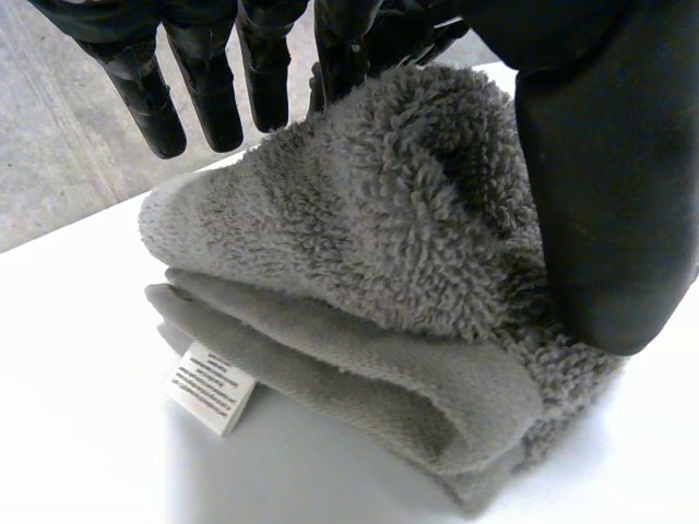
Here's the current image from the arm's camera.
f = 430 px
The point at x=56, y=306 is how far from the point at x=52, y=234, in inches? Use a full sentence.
A string stretched from the point at x=52, y=234 to the point at x=56, y=306 would measure 7.3in.
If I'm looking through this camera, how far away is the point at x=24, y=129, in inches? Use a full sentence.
The camera is separated from the point at x=24, y=129 by 19.5in.
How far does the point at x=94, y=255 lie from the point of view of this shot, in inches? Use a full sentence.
From where the picture was taken, the point at x=94, y=255 is about 18.0in away.
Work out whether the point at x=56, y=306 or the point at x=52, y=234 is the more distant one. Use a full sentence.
Comparing how far the point at x=56, y=306 and the point at x=52, y=234 are from the camera, the farther is the point at x=52, y=234.
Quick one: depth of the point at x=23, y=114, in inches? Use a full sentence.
In this image, the depth of the point at x=23, y=114 is roughly 19.4in.
